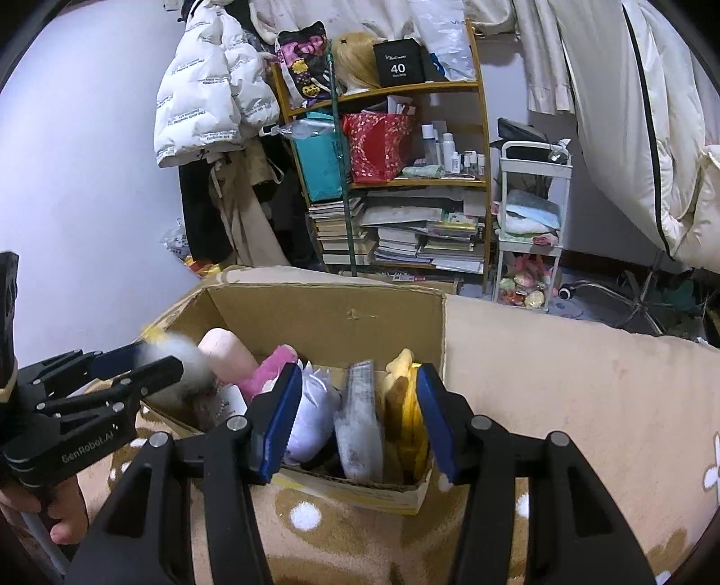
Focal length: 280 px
From this vantage point, how far off is pixel (255, 504)? Answer in inches. No need to be exact.

about 7 inches

does pixel (374, 150) sit closer to the lens than pixel (312, 263) does
(yes/no)

yes

At what distance from the camera does pixel (274, 149) appear? Answer in inches. No need to be exact.

about 40 inches

Hey, which is nearer the camera, pixel (544, 191) or pixel (289, 149)?

pixel (544, 191)

Not the pixel distance, the real one: how far is pixel (274, 149) from pixel (312, 263)? Answer in inches. No need to be exact.

about 22 inches

I want to know how far pixel (255, 504) is from pixel (155, 267). Answer in inches. No need to be exact.

about 48 inches

Camera distance of pixel (155, 267)? Answer in inches. No need to be exact.

about 40 inches

